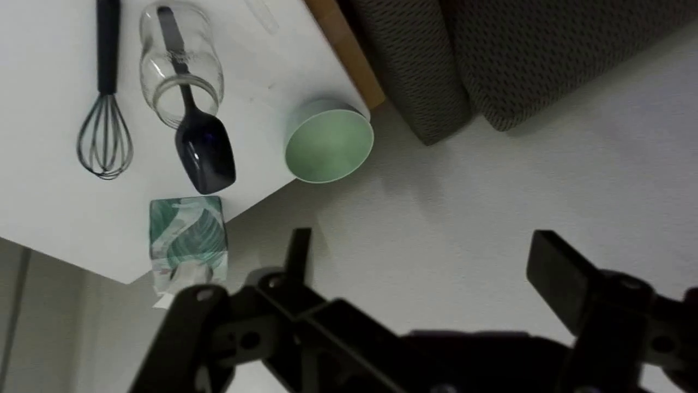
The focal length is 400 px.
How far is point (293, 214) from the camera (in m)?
1.07
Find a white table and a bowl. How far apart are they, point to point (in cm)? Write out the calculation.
White table: pixel (48, 136), depth ≈ 55.1 cm
Bowl: pixel (330, 146), depth ≈ 69.2 cm
Gap across the image ≈ 38.1 cm
Depth gap = 69.2 − 55.1 = 14.1 cm
Total distance = √(gap across the image² + depth gap²) = √(38.1² + 14.1²) = 40.6 cm
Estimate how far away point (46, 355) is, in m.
1.14
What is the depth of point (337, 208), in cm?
101.5
